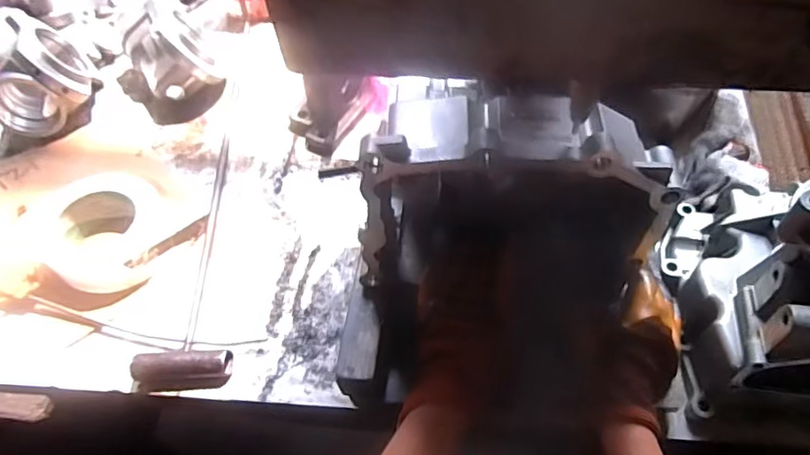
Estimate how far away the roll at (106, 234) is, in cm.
57.3
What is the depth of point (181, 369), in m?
0.493
